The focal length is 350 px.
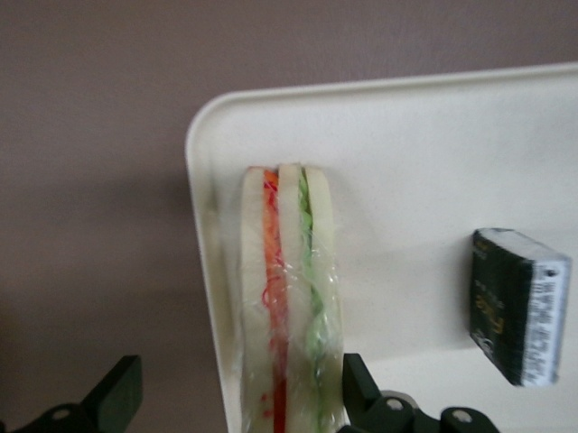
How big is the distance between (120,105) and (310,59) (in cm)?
11.7

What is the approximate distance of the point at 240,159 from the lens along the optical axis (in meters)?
0.212

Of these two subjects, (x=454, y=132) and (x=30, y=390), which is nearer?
(x=454, y=132)

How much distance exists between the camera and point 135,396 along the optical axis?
13.2cm

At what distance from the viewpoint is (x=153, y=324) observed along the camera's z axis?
24.5 centimetres

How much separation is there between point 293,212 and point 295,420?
0.091 metres

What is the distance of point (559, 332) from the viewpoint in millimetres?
179

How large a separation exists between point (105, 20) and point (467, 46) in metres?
0.206

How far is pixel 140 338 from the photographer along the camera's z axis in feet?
0.814

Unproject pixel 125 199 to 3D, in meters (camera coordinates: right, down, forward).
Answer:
(-0.106, -0.014, 0.224)

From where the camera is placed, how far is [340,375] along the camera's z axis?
0.142 meters

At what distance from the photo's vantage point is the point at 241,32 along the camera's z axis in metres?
0.198

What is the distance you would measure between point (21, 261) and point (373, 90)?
0.838 feet

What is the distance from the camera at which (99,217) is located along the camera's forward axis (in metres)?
0.228

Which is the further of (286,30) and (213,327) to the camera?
(213,327)

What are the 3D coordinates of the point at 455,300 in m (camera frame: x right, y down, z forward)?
(0.108, 0.053, 0.230)

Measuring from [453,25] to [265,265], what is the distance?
168 mm

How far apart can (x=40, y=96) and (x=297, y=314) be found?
20.3cm

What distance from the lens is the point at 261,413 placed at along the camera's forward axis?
0.137 metres

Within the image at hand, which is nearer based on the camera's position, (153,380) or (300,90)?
(300,90)

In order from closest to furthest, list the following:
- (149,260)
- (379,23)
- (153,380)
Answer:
(379,23), (149,260), (153,380)

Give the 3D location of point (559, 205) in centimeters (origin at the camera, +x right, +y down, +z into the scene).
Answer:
(16.4, -1.0, 21.3)

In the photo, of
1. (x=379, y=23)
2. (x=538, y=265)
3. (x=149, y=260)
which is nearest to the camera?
(x=538, y=265)
